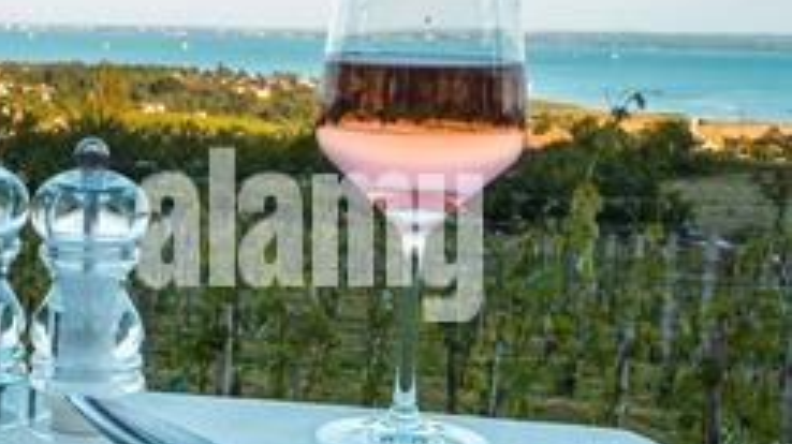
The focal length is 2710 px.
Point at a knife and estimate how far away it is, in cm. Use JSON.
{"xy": [149, 435], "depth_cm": 105.3}
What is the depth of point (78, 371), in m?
1.19
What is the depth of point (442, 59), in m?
1.05
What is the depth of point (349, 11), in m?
1.05
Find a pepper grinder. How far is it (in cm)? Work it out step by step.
Pixel: (88, 287)
Edges: (75, 432), (98, 139)
Size in the image = sqrt((98 - 75)^2 + (432 - 139)^2) = 294 px
Actual size: about 13.0 cm
Distance = focal length * actual size / size in the image = 2710 * 13.0 / 294 = 119.8 cm
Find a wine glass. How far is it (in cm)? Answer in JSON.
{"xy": [420, 107], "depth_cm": 104.8}
